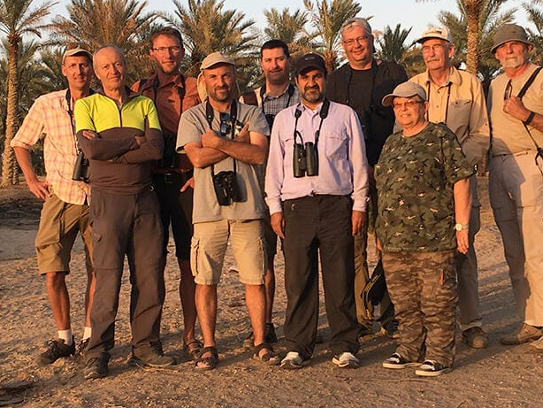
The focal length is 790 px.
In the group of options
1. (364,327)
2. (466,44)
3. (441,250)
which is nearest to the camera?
(441,250)

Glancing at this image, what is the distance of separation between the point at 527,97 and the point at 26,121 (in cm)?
388

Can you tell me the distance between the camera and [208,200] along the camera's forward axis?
18.5 feet

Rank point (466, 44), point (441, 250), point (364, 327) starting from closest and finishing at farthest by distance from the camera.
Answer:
point (441, 250), point (364, 327), point (466, 44)

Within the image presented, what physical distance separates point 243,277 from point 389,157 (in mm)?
1359

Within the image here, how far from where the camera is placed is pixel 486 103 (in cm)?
623

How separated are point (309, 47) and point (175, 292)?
26.6 metres

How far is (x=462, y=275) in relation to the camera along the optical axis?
20.0 feet

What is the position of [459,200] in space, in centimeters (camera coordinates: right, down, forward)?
(128, -2, 533)

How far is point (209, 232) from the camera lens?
18.6 feet

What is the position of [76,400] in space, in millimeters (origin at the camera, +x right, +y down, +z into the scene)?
(-1184, 1194, 4894)

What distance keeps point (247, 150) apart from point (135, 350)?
1637mm

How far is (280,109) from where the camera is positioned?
6286mm

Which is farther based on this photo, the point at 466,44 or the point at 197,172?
the point at 466,44

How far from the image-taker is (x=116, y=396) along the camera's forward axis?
4.96 m

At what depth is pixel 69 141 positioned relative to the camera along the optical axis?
6001mm

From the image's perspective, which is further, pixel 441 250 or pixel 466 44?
pixel 466 44

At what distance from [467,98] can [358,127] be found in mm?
1031

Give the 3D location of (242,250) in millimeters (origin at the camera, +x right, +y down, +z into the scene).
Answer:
(-204, 334, 5659)

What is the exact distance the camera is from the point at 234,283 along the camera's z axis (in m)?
9.33

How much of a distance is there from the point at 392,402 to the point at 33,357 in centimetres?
292

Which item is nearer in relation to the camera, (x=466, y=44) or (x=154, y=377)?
(x=154, y=377)

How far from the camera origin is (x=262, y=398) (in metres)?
4.82
